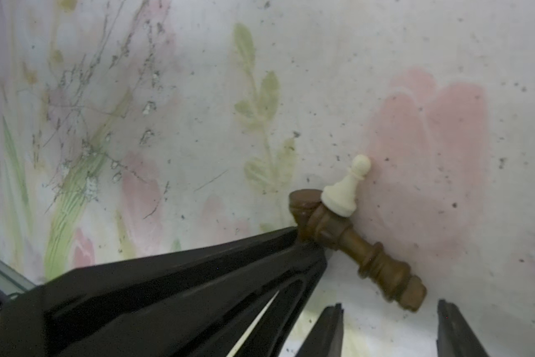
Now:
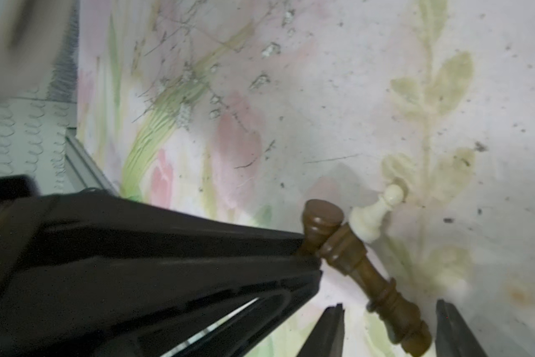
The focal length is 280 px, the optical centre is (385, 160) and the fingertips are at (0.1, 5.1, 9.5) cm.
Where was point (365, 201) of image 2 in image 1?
[241, 204]
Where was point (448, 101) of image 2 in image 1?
[271, 109]
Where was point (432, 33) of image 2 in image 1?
[249, 63]
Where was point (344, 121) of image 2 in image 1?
[213, 147]
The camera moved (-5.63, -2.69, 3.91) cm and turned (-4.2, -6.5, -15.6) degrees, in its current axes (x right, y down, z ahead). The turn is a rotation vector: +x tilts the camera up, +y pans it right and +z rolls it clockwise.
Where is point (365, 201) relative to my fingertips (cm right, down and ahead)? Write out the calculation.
Match in image 1: (241, 204)
Lens distortion: small
Corrected for the turn = (241, 204) rotated by (4.2, 6.5, 15.6) degrees = (276, 148)
Disparity in x = 276 - 365 = -89 px
Pixels from centre = 276 - 385 = -109 px
Depth = (focal length * move right - pixels from centre * move ahead) / disparity = (280 * (-5.63) - (-109) * 3.91) / (-89) = (-1576.4 - (-426.19)) / (-89) = -1150.21 / (-89) = 12.9 cm
Right of the camera: about -0.9 cm
Down from the camera: about 1.7 cm
From the fingertips = (right, down, depth) - fingertips = (-0.9, 1.7, 12.9) - (0.1, 5.1, 9.5) = (-1.0, -3.4, 3.4) cm
Between the fingers? no
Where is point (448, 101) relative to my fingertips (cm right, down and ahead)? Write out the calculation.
Match in image 1: (271, 109)
Lens distortion: small
Corrected for the turn = (271, 109) rotated by (4.2, 6.5, 15.6) degrees = (324, 66)
Disparity in x = 324 - 448 = -124 px
Pixels from centre = 324 - 385 = -61 px
Depth = (focal length * move right - pixels from centre * move ahead) / disparity = (280 * (-5.63) - (-61) * 3.91) / (-124) = (-1576.4 - (-238.51)) / (-124) = -1337.89 / (-124) = 10.8 cm
Right of the camera: about 2.4 cm
Down from the camera: about -2.1 cm
From the fingertips = (right, down, depth) - fingertips = (2.4, -2.1, 10.8) - (0.1, 5.1, 9.5) = (2.3, -7.2, 1.3) cm
Between the fingers? no
